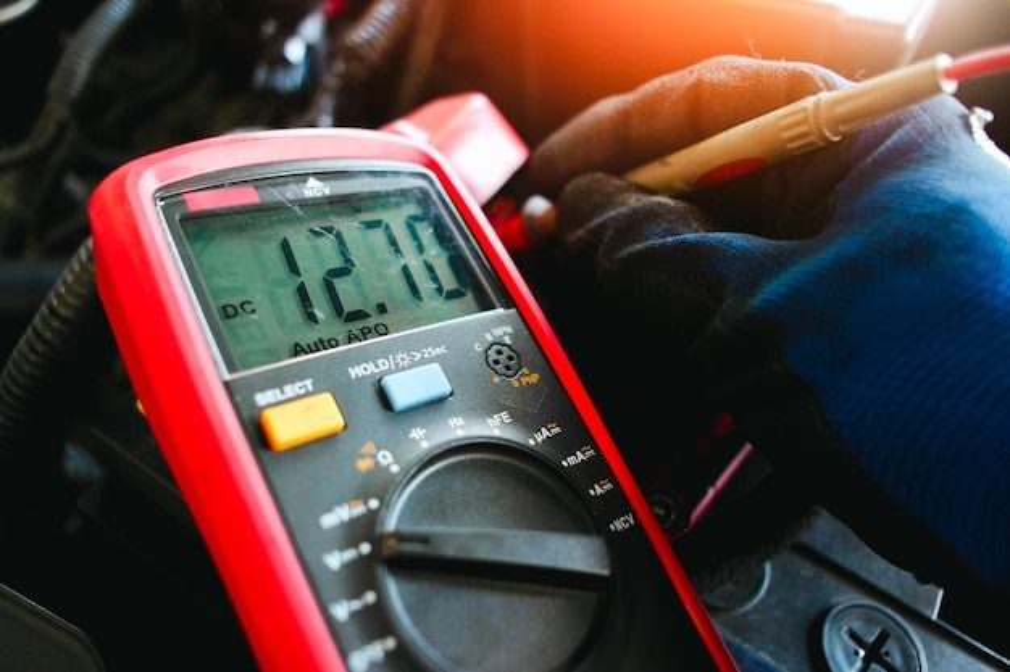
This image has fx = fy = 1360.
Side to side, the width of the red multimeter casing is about 0.083 meters.
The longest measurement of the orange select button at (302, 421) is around 0.015 meters.
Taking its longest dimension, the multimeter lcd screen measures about 0.058 meters.
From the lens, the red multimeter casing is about 0.272 meters away.
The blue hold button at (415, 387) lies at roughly 0.276 meters from the camera.
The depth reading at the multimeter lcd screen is 0.294 meters.
